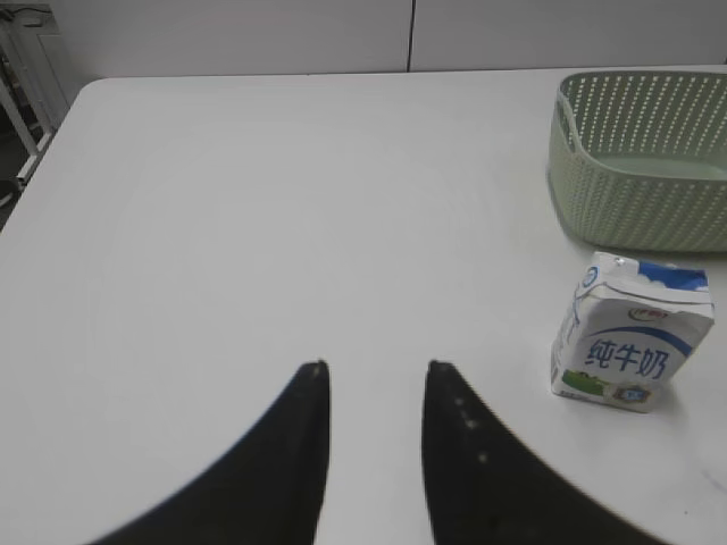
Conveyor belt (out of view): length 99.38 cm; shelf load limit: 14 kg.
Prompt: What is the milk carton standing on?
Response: a white table

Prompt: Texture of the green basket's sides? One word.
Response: Woven

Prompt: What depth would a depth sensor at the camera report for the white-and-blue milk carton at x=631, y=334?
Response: The estimated depth of the white-and-blue milk carton at x=631, y=334 from the camera is 31.1 cm.

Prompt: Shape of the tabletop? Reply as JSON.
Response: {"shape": "rectangular"}

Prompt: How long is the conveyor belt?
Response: 99.38 cm

